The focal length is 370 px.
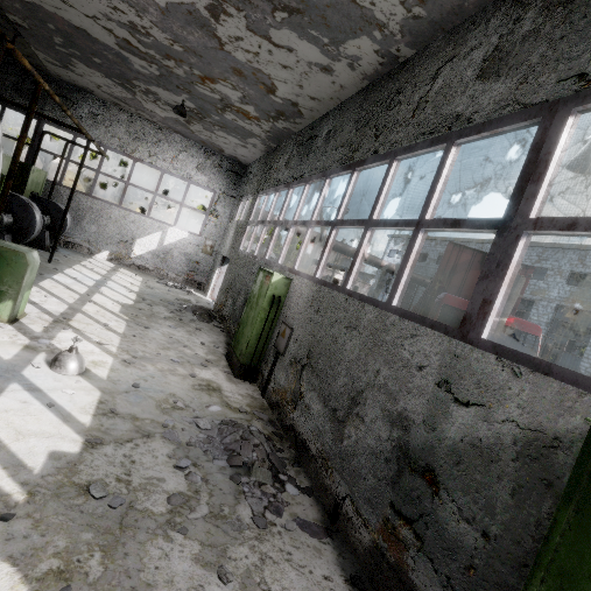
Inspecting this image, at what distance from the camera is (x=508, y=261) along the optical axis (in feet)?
11.6

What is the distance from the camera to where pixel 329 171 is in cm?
844

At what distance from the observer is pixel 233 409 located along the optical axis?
6.65 m

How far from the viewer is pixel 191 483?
14.1 ft

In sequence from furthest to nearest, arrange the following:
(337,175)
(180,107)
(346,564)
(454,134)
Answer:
1. (180,107)
2. (337,175)
3. (454,134)
4. (346,564)

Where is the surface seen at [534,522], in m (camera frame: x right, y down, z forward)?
(1.67, 1.59, 2.68)

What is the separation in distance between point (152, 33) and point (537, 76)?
29.1 feet

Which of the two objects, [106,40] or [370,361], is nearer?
[370,361]

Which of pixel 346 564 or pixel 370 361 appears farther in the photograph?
pixel 370 361

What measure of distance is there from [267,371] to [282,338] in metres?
0.89

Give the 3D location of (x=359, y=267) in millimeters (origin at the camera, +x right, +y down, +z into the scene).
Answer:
(1047, -464, 6142)

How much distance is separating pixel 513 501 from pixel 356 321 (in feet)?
9.82

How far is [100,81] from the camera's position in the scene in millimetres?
13942

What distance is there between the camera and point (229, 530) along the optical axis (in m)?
3.80

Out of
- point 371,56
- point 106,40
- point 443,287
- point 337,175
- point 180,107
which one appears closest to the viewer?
point 371,56

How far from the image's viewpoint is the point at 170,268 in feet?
61.8

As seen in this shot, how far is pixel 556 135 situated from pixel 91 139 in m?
13.4

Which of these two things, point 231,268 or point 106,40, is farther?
point 231,268

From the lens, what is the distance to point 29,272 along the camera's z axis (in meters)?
6.86

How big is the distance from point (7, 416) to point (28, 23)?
1268 cm

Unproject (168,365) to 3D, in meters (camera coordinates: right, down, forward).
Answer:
(-2.59, 1.42, 7.56)

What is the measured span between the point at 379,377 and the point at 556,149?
2.97 m

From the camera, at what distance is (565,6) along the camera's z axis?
12.4ft
